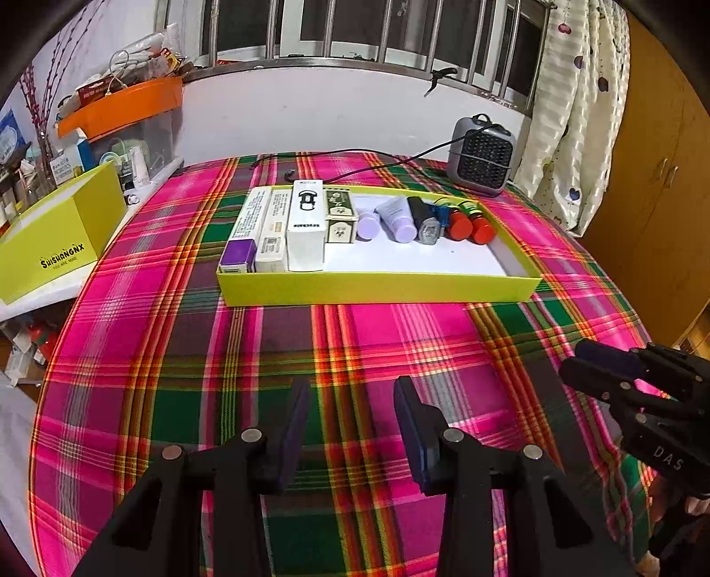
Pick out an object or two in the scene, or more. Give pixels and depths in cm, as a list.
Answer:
- yellow tray (377,289): 19.9 cm

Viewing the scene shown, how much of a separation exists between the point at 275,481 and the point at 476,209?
1.078 ft

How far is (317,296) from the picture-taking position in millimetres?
200

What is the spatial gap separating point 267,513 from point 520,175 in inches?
41.22

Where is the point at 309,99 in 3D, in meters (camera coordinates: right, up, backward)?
(-0.104, 0.524, -0.519)

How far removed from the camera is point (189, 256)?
23.6cm

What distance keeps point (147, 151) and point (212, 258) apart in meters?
0.403

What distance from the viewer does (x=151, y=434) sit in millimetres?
125

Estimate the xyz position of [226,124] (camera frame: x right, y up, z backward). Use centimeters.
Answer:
(-31.4, 46.5, -50.9)

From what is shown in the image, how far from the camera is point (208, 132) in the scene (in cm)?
50.7

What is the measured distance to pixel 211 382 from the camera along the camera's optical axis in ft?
0.515

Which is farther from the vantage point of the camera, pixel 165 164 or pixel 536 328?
pixel 165 164

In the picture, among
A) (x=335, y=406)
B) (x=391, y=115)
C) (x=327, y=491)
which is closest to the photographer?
(x=327, y=491)

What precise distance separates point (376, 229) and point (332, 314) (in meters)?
0.100

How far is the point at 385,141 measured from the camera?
64.4 centimetres

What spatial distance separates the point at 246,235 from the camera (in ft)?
0.653

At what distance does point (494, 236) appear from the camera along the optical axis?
0.279 metres

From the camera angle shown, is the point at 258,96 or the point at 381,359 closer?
the point at 381,359
